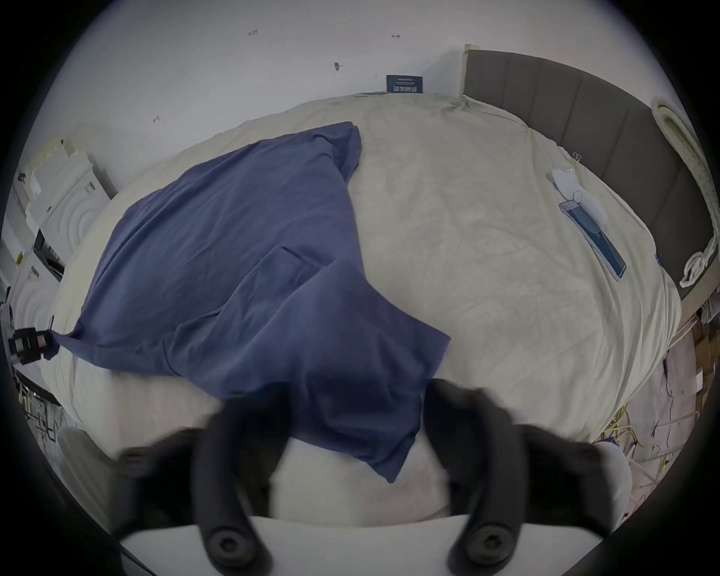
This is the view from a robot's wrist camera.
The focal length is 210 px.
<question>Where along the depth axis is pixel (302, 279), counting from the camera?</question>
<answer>about 0.219 metres</answer>
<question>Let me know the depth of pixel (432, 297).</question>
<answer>about 0.164 metres</answer>
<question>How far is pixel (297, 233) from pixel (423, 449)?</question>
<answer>about 0.214 metres</answer>
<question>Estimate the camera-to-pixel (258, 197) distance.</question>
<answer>about 0.243 metres</answer>
